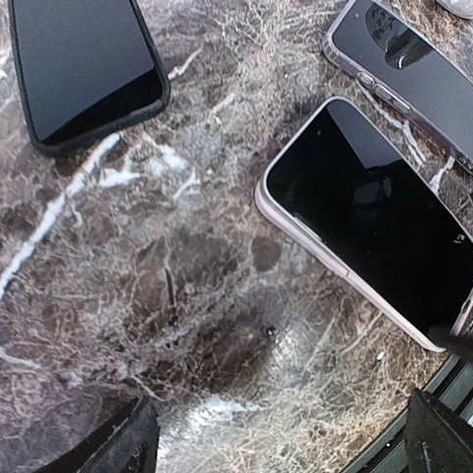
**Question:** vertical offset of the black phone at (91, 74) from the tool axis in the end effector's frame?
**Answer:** up 105 millimeters

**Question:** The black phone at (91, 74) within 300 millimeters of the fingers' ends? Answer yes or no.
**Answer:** yes

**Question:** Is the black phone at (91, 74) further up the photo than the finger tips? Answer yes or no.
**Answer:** yes

